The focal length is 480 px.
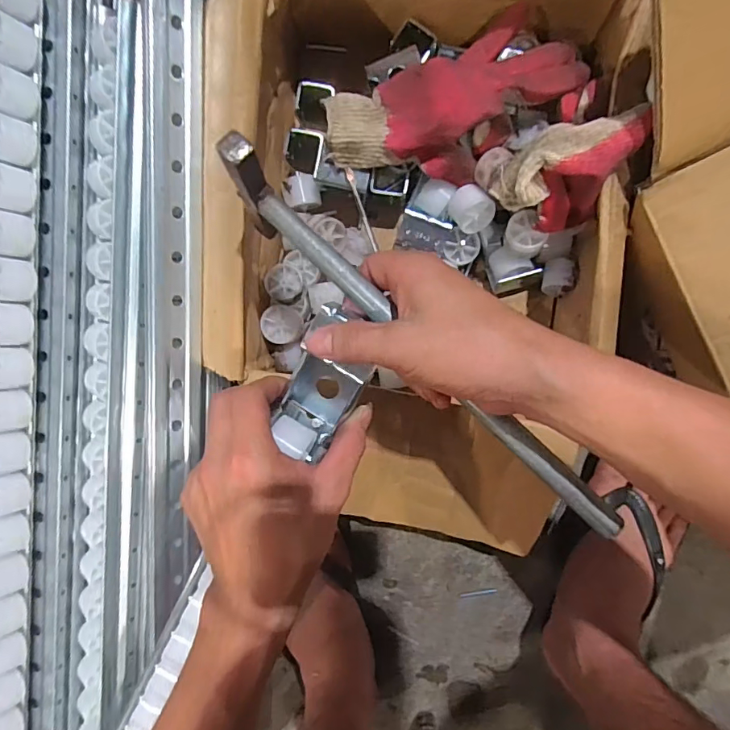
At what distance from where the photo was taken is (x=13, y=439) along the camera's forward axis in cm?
40.3

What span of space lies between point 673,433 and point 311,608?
36.5cm

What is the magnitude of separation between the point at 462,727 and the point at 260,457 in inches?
18.08

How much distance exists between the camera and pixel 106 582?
0.45 metres

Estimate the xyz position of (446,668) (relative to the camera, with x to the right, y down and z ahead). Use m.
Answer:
(0.086, 0.320, 0.507)

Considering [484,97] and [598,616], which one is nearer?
[484,97]

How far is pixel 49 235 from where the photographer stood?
16.05 inches

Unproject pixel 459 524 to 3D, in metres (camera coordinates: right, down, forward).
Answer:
(0.083, 0.140, 0.422)

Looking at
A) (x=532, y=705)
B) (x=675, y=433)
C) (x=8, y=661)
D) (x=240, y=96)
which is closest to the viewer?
(x=675, y=433)

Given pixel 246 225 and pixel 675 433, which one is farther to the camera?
pixel 246 225

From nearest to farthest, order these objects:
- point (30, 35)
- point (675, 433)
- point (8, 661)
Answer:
point (675, 433), point (30, 35), point (8, 661)

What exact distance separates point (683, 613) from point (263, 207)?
0.56 meters

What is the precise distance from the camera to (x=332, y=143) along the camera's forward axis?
0.40 meters

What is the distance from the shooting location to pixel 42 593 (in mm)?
436

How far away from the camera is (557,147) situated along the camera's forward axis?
339mm

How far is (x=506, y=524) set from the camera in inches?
16.22

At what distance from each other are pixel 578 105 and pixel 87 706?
69.7 centimetres

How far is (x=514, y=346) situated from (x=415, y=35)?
13.59 inches

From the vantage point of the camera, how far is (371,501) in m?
0.42

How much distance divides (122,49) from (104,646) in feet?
1.77

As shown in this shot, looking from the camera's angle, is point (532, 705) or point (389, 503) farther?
point (532, 705)

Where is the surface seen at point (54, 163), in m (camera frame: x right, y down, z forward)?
(-0.262, -0.170, 0.405)

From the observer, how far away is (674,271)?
329 millimetres
